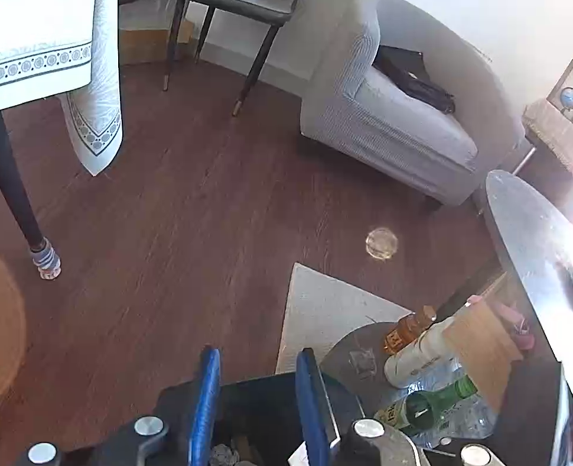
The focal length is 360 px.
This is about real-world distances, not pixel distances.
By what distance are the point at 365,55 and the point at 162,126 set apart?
0.668 meters

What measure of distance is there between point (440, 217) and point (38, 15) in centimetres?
150.3

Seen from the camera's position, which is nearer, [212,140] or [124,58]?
[212,140]

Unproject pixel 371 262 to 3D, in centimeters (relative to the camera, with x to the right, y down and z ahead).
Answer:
(24.9, 8.4, 103.6)

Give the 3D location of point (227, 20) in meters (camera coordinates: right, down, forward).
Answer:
(-0.255, -1.003, 1.478)

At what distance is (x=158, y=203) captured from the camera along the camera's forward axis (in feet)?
2.814

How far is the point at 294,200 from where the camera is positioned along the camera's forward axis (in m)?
1.082

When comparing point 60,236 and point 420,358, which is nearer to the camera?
point 420,358

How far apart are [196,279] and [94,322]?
239 millimetres

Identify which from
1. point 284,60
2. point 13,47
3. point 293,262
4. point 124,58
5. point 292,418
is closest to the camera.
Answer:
point 13,47

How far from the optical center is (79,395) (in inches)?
19.15

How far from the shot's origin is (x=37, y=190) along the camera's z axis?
0.727 m

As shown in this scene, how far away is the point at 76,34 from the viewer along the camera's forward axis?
27.5 cm

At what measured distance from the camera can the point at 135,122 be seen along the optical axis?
1060 mm

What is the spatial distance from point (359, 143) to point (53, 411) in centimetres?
110.3

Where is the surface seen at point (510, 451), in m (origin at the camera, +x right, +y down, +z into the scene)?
(0.086, 0.077, 0.097)

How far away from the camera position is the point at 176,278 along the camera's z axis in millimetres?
732

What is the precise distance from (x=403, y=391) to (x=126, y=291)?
1.850ft

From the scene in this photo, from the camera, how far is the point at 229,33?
59.94 inches

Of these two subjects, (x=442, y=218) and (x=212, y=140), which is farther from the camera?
(x=442, y=218)

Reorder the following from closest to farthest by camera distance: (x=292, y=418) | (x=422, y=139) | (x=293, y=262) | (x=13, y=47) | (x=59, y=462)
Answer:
(x=59, y=462) < (x=13, y=47) < (x=292, y=418) < (x=293, y=262) < (x=422, y=139)

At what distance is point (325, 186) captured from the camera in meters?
1.209

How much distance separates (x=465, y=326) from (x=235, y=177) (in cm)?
80.4
